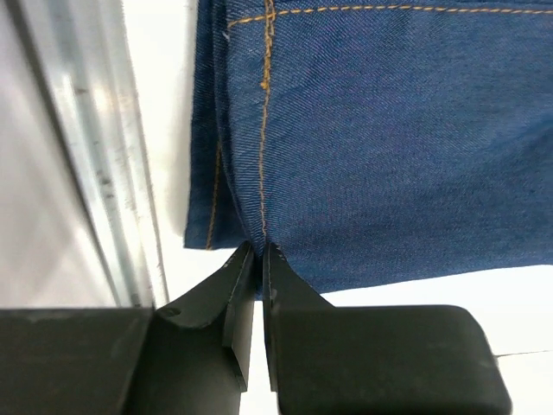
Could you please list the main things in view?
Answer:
Folded fabric, gripper fingers, a metal strip, a pale surface
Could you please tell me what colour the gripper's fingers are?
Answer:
The gripper's fingers are black.
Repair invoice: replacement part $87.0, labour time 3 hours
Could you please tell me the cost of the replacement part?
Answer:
$87.0
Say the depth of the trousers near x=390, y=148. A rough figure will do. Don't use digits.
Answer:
one hundred fifty-nine millimetres
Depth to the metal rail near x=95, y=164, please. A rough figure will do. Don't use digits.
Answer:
two hundred two millimetres
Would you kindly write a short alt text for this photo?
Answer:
A robot gripper pinches the edge of a folded piece of denim on a white surface.
